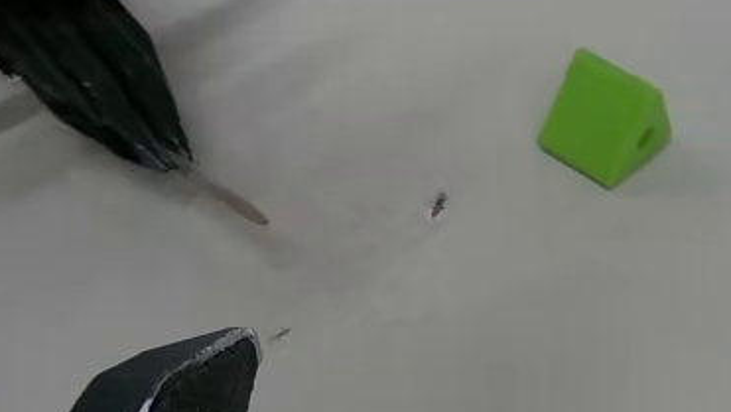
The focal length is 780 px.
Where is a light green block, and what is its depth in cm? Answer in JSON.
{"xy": [605, 119], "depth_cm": 22.4}
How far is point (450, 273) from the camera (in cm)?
21.2
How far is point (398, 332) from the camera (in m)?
0.201
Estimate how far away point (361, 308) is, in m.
0.206
